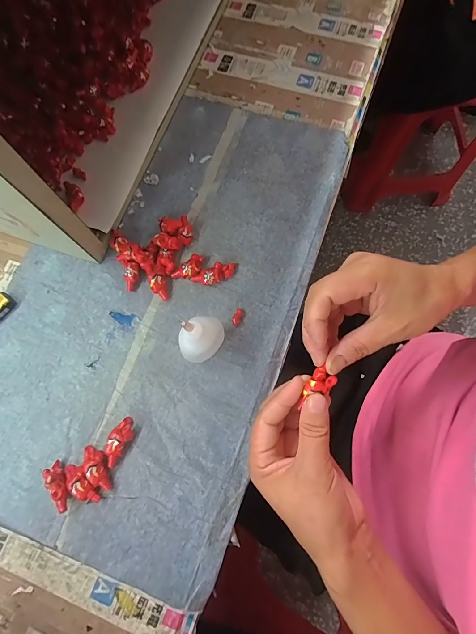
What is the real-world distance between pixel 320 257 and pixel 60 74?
2.823ft

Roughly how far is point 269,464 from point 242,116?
0.38 meters

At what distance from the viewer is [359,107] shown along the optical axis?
395mm

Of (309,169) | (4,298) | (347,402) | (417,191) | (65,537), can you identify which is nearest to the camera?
(65,537)

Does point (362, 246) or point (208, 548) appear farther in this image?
point (362, 246)

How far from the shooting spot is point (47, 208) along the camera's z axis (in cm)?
36.3

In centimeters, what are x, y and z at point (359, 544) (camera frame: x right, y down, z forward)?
(8.9, 16.6, 24.0)

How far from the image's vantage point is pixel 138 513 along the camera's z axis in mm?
292

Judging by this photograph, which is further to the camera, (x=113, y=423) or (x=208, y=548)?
(x=113, y=423)

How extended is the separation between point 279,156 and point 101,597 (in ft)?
1.53

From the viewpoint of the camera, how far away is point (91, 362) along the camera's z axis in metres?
0.33

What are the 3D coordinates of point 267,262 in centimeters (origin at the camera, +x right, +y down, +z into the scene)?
(3.2, -5.8, 34.8)

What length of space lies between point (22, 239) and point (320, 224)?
334mm

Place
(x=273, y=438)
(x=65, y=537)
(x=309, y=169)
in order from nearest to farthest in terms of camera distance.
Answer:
1. (x=273, y=438)
2. (x=65, y=537)
3. (x=309, y=169)

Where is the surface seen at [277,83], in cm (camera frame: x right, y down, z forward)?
(4.9, -29.2, 41.0)

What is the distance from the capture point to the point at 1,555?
289 millimetres

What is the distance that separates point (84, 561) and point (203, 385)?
17.9 cm

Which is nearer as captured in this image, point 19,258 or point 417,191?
point 19,258

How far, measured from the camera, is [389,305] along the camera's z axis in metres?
0.23

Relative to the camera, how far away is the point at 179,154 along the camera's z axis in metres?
0.39

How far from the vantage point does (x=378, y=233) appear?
1.12m

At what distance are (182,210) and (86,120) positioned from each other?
149 mm

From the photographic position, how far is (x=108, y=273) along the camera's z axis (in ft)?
1.16
